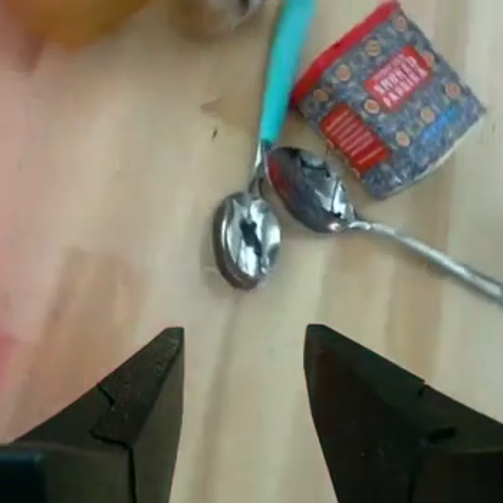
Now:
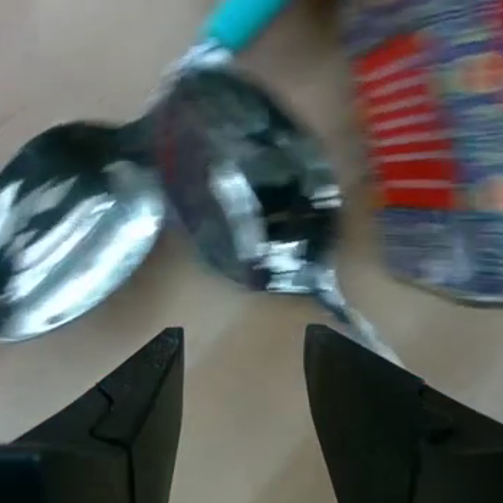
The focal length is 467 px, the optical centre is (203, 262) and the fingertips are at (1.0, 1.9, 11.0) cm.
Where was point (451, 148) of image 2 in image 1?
[374, 135]
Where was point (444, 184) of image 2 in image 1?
[379, 149]
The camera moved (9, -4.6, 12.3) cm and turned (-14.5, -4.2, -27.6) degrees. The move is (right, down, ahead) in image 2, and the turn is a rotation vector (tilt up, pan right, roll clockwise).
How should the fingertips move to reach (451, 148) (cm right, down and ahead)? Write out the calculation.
Same point in image 1: (374, 135)
Lens distortion: small
Corrected for the turn = (374, 135) rotated by (14.5, 4.2, 27.6) degrees = (504, 113)
Parallax in x = 504 - 451 = 53 px
Pixels from centre = 504 - 203 = 301 px
Depth = (focal length × move right - pixels from centre × move ahead) / parallax = (467 × 9 - 301 × 12.3) / 53 = (4203 - 3702.3) / 53 = 500.7 / 53 = 9.4 cm
Right of the camera = (x - centre x) × depth / focal length = (451 - 203) × 9.4 / 467 = 5.0 cm
Down from the camera = (y - centre y) × depth / focal length = (148 - 262) × 9.4 / 467 = -2.3 cm
Offset = (right, down, depth) - fingertips = (5.0, -2.3, 9.4) - (1.0, 1.9, 11.0) = (4.0, -4.2, -1.6) cm
Between the fingers? no
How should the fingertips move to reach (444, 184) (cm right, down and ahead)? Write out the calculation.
Same point in image 1: (379, 149)
Lens distortion: small
Corrected for the turn = (379, 149) rotated by (14.5, 4.2, 27.6) degrees = (499, 130)
Parallax in x = 499 - 444 = 55 px
Pixels from centre = 499 - 203 = 296 px
Depth = (focal length × move right - pixels from centre × move ahead) / parallax = (467 × 9 - 296 × 12.3) / 55 = (4203 - 3640.8) / 55 = 562.2 / 55 = 10.2 cm
Right of the camera = (x - centre x) × depth / focal length = (444 - 203) × 10.2 / 467 = 5.3 cm
Down from the camera = (y - centre y) × depth / focal length = (184 - 262) × 10.2 / 467 = -1.7 cm
Offset = (right, down, depth) - fingertips = (5.3, -1.7, 10.2) - (1.0, 1.9, 11.0) = (4.3, -3.6, -0.8) cm
Between the fingers? no
